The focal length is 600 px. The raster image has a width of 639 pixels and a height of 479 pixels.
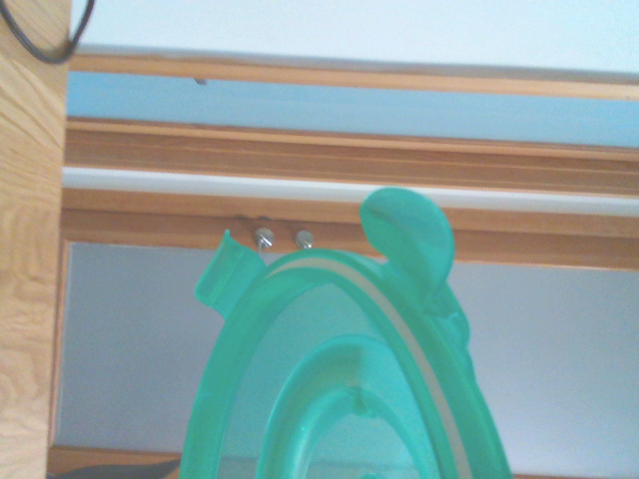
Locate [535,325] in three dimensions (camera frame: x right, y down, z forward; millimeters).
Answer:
(658, 282, 1871)

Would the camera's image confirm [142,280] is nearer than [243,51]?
No

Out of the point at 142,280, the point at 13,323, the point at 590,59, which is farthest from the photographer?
the point at 142,280

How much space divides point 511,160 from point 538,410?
0.801 m

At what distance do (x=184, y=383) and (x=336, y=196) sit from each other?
33.21 inches

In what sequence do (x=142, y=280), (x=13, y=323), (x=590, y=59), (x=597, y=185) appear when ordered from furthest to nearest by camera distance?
1. (x=142, y=280)
2. (x=597, y=185)
3. (x=590, y=59)
4. (x=13, y=323)

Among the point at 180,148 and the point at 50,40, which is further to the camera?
the point at 180,148

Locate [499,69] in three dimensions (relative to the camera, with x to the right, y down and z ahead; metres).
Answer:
(0.251, -0.232, 0.858)

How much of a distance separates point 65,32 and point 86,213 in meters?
1.587

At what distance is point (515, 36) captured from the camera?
0.777 m

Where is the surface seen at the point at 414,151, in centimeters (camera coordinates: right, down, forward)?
(25.6, -22.7, 165.4)

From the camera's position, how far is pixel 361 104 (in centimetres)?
141.0

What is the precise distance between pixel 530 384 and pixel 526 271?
349 millimetres

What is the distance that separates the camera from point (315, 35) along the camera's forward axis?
0.803m

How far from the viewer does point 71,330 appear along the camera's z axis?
81.90 inches

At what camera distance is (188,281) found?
6.699 feet

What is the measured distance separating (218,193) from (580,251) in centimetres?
112.8

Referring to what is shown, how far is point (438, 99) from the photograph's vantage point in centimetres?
135.0

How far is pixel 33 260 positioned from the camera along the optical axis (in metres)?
0.477

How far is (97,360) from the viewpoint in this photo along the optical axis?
2084 mm

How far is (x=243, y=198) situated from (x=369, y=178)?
47.1cm

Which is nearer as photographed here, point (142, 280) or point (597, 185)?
point (597, 185)

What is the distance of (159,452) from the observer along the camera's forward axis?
6.870 feet
